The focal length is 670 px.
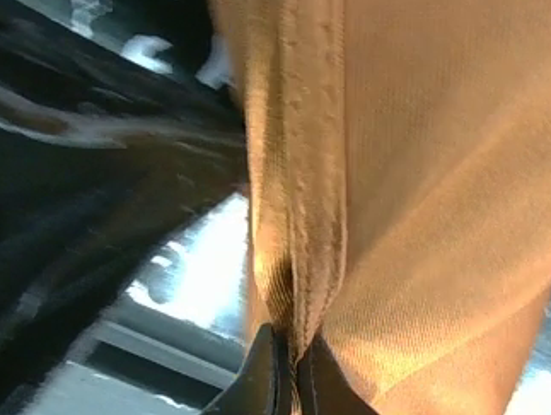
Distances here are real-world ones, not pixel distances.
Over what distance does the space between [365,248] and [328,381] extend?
37 millimetres

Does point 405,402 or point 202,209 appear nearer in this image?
point 202,209

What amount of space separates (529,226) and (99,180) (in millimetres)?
90

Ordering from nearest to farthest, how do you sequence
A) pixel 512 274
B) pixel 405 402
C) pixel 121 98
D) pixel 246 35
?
pixel 121 98
pixel 246 35
pixel 512 274
pixel 405 402

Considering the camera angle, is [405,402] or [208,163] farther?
[405,402]

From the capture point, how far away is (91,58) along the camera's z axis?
0.366ft

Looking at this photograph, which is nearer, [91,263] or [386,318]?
[91,263]

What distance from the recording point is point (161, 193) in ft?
0.412

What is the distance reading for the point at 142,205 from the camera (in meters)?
0.124

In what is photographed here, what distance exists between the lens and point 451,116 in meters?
0.126

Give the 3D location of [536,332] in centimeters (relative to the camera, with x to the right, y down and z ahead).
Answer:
(7.1, 3.4, 17.5)

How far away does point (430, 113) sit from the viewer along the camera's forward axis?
126 millimetres

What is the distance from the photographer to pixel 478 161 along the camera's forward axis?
13.1 cm

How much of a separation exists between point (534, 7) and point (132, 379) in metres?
0.176

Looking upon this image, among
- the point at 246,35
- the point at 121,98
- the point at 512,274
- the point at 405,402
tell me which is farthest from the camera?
the point at 405,402

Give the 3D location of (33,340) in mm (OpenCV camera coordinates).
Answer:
(-42, 23, 115)

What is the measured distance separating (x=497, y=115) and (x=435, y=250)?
0.031 m

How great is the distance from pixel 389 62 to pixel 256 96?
26mm

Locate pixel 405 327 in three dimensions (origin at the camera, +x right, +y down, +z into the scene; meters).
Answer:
(0.030, 0.028, 0.152)

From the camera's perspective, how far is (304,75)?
117 mm

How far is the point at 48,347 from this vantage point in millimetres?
117

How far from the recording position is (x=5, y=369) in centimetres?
11.0
